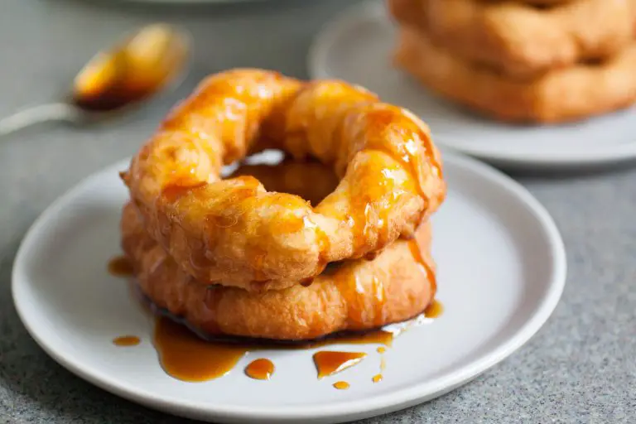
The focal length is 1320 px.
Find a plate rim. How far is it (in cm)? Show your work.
Pixel: (334, 408)
Edge pixels: (40, 342), (553, 309)
Size in the image = √((553 - 40)² + (342 - 309)²) = 514 px
Physical size ≈ 14.8 cm
Distance = focal length × physical size / size in the image = 1320 × 14.8 / 514 = 38.0 cm
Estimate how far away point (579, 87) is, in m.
0.55
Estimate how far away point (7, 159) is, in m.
0.55
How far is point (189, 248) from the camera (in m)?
0.39
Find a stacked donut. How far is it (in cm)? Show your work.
Pixel: (280, 228)
Edge pixels: (123, 209), (436, 209)
Size in the image = 436 - 123 = 313 px
Physical size ≈ 9.5 cm
Distance = focal length × physical size / size in the image = 1320 × 9.5 / 313 = 40.1 cm
